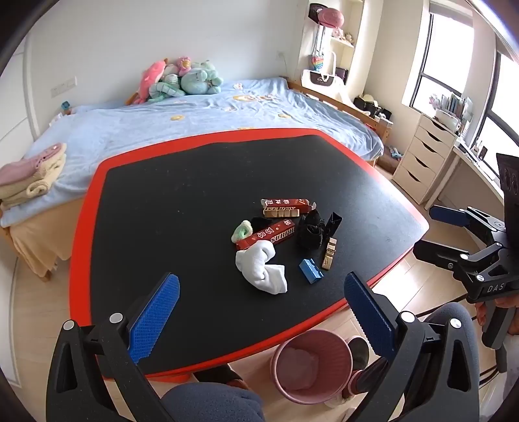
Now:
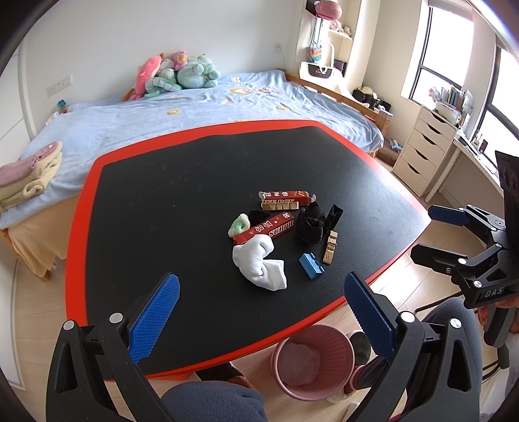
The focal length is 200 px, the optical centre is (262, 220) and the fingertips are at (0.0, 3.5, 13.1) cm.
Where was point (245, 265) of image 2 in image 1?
[247, 269]
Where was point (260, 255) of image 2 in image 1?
[263, 260]
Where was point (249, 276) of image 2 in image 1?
[251, 280]
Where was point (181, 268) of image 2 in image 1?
[184, 271]
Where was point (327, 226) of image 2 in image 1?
[326, 233]
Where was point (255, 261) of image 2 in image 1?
[257, 266]
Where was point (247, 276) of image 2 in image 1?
[249, 280]
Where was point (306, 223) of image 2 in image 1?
[306, 230]
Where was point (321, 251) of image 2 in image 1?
[320, 257]
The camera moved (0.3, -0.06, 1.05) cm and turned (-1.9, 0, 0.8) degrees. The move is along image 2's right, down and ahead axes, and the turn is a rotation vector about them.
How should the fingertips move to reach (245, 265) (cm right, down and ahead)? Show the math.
Match in image 1: (247, 269)
Lens distortion: small
Without the rotation = (247, 269) rotated by (1.9, 0, -0.8) degrees = (248, 262)
Shift in x = 248 − 245 = 3 px, too small to triangulate
Depth ≈ 21.2 cm
Right of the camera = (x − centre x) × depth ÷ focal length = (245 − 262) × 21.2 ÷ 200 = -1.8 cm
Down from the camera = (y − centre y) × depth ÷ focal length = (265 − 220) × 21.2 ÷ 200 = 4.8 cm
From the fingertips = (right, down, depth) − fingertips = (-1.8, 4.8, 21.2) − (0.0, 3.5, 13.1) = (-1.8, 1.3, 8.1) cm
If I closed now, would that point be between the fingertips? no
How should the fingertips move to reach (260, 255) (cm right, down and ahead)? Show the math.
Match in image 1: (263, 260)
Lens distortion: small
Without the rotation = (263, 260) rotated by (1.9, 0, -0.8) degrees = (264, 253)
Shift in x = 264 − 260 = 4 px, too small to triangulate
Depth ≈ 21.7 cm
Right of the camera ≈ -0.1 cm
Down from the camera ≈ 3.9 cm
From the fingertips = (right, down, depth) − fingertips = (-0.1, 3.9, 21.7) − (0.0, 3.5, 13.1) = (-0.1, 0.4, 8.6) cm
If I closed now, would that point be between the fingertips? no
